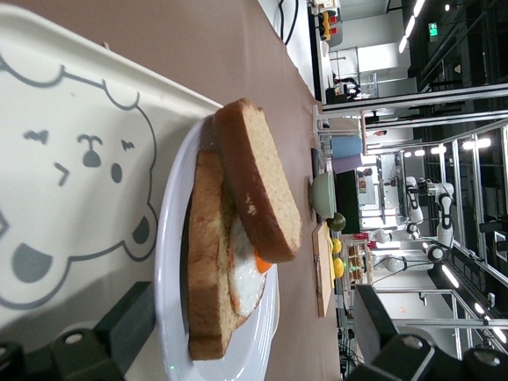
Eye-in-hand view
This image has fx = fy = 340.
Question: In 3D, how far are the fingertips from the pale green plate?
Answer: Not found.

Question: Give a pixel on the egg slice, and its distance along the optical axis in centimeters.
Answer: (247, 277), 22.8 centimeters

